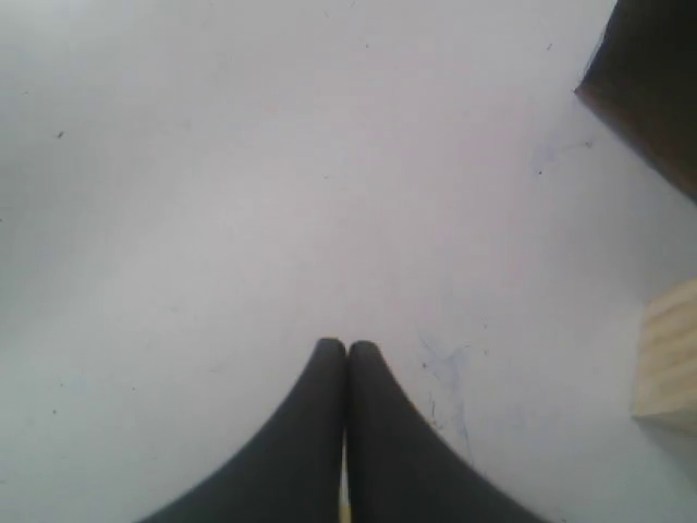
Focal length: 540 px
Estimate depth: the spot at pixel x=231, y=50. (in meters)
=> ~0.335 meters.
Estimate depth: the spot at pixel x=501, y=381. (in meters)
=> ~0.262 meters.
Estimate depth: the spot at pixel x=196, y=330. (in meters)
=> ~0.274 meters.
Estimate depth: the spot at pixel x=496, y=473. (in meters)
=> ~0.248 meters.
Estimate depth: the spot at pixel x=379, y=447. (in meters)
=> ~0.076 meters.
Estimate depth: the spot at pixel x=688, y=16. (in meters)
=> ~0.296 meters.
Tell me the distance from the viewpoint to the spot at pixel x=553, y=298. (in meters)
=> ~0.276 meters.
